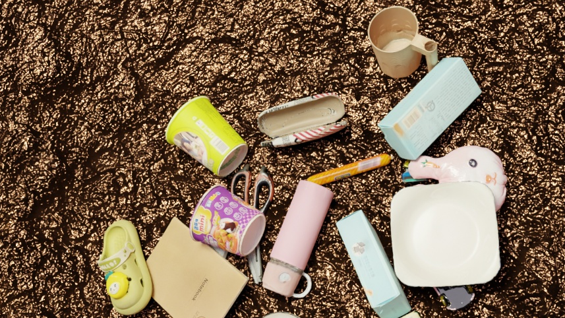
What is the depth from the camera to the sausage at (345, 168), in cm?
107.4
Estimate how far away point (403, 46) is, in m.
1.003
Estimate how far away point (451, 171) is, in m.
0.972
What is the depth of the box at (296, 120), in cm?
109.2
